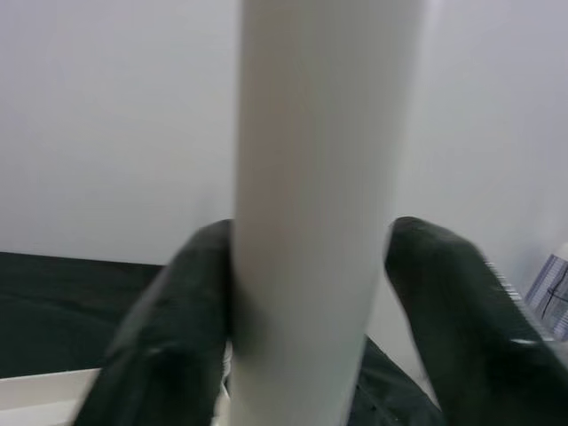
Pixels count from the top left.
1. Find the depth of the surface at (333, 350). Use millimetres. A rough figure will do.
78 mm
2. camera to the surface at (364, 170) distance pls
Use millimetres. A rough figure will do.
64 mm
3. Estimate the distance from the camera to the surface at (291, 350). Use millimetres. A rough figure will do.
77 mm
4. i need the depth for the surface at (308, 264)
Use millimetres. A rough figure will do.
70 mm
